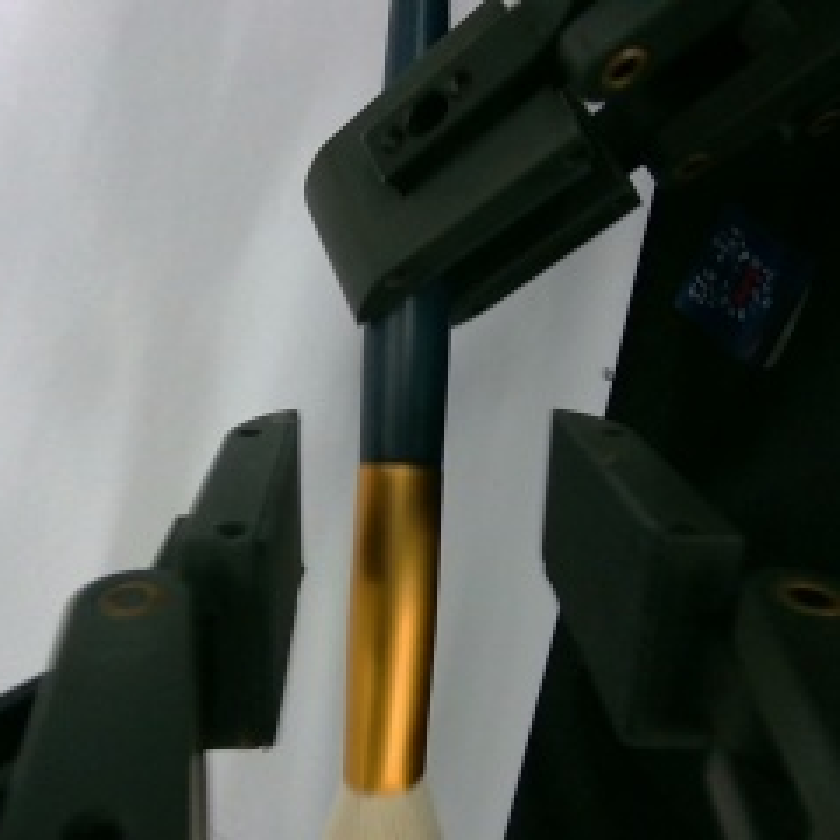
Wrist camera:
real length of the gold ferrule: 1.6 inches
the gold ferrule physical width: 0.4 inches
